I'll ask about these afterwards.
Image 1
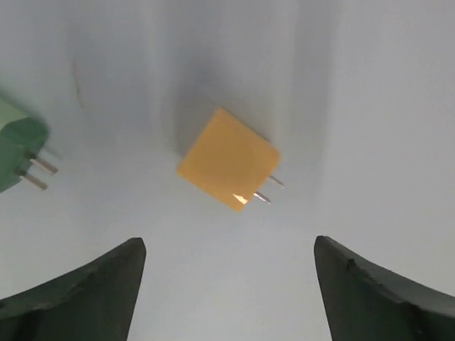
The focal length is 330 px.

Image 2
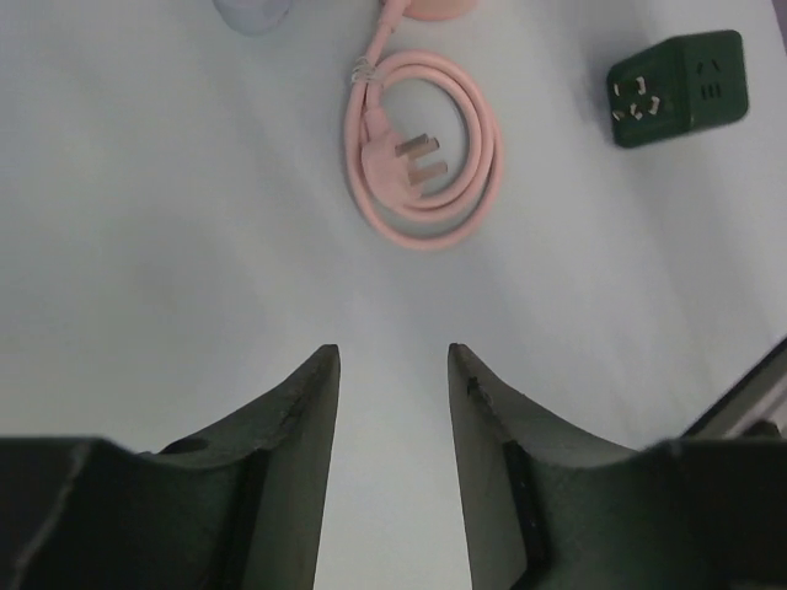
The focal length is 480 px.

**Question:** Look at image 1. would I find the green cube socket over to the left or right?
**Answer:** Left.

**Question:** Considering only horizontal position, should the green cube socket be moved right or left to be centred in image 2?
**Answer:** Left.

